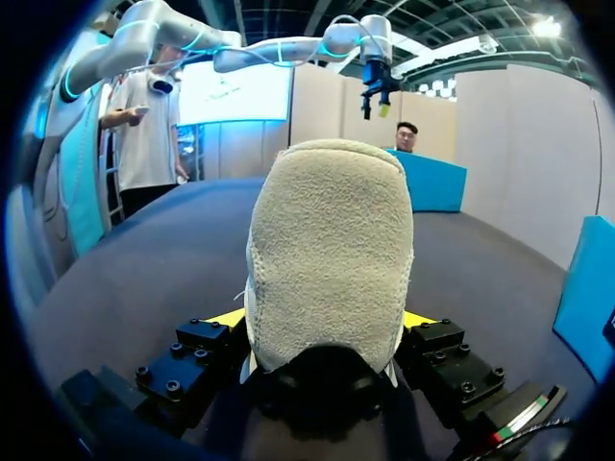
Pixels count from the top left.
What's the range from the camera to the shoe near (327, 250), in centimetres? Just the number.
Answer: 6.9
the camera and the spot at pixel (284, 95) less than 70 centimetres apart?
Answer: no
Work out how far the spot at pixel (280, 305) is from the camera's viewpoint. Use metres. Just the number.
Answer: 0.068
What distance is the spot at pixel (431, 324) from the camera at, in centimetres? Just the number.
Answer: 7.9
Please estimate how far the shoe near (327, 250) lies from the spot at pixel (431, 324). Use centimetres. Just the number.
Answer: 6.3
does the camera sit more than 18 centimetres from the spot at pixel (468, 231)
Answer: yes
